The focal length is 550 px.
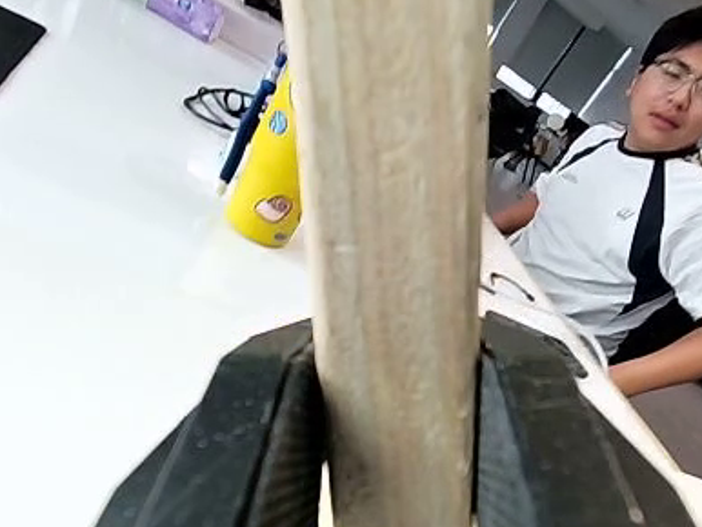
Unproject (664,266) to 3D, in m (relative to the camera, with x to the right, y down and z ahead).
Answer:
(0.591, 0.005, 1.002)

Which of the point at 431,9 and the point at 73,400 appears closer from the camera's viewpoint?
the point at 431,9

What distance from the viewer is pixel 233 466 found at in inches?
2.36

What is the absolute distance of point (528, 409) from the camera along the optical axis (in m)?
0.066

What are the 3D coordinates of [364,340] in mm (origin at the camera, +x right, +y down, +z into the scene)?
(2, 11, 74)

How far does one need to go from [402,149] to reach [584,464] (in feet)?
0.140

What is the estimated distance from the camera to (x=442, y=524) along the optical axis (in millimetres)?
80

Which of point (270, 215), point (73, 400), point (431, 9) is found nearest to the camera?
point (431, 9)

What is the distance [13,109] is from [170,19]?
67.2 cm

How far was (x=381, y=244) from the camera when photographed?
7.2cm

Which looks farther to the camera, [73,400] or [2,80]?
[2,80]

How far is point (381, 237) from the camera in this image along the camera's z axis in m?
0.072

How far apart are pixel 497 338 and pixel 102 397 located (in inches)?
11.01

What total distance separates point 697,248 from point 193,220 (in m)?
0.894

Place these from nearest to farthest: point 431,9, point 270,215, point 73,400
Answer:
point 431,9, point 73,400, point 270,215

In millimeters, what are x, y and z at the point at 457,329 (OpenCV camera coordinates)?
(14, 9, 73)

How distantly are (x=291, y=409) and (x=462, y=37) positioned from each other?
51mm

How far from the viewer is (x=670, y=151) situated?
1.035 metres

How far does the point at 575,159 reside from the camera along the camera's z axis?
117.2 cm

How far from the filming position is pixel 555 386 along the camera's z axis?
70mm

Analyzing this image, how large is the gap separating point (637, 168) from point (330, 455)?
1.147 metres

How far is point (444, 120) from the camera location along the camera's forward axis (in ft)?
0.226
